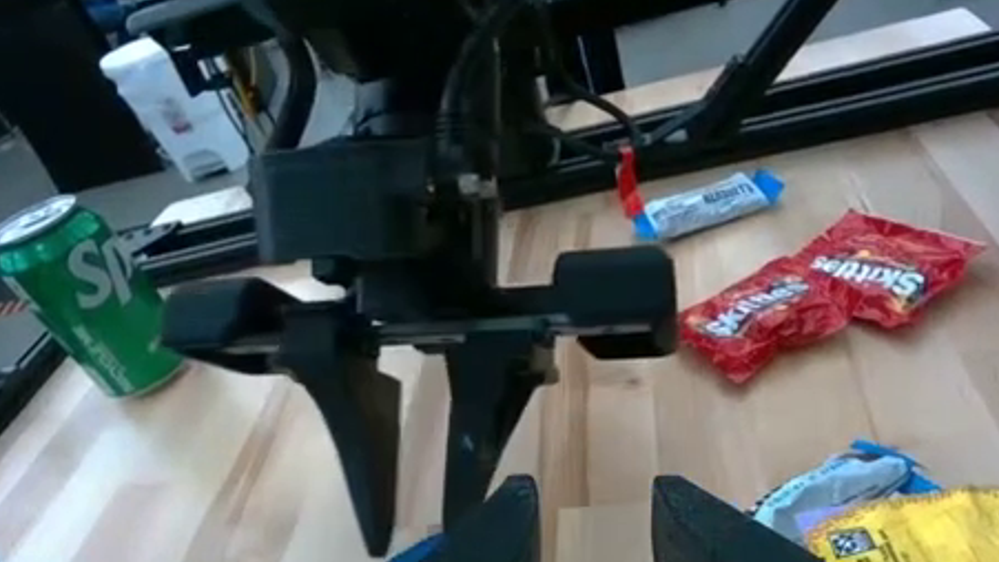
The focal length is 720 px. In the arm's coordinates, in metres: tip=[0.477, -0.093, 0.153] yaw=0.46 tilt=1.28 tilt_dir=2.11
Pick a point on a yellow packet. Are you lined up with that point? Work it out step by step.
Yellow packet: at (955, 552)
Going straight down, the gripper lands: below the picture
Gap right in the picture ≈ 0.092 m
Gap up in the picture ≈ 0.065 m
Picture right, in the arm's axes = (cos(yaw), sin(yaw)) = (cos(0.46), sin(0.46)) = (0.896, 0.444)
Picture up, in the arm's axes = (-sin(yaw), cos(yaw)) = (-0.444, 0.896)
Move = gap right × picture right + gap up × picture up = 0.092 × (0.896, 0.444) + 0.065 × (-0.444, 0.896) = (0.054, 0.099) m
Target = tip + move = (0.477, -0.093) + (0.054, 0.099) = (0.531, 0.006) m
Distance to move = √(0.054² + 0.099²) = 0.113 m
Lined up (within 0.02 m)? 0.113 ≥ 0.02, so no
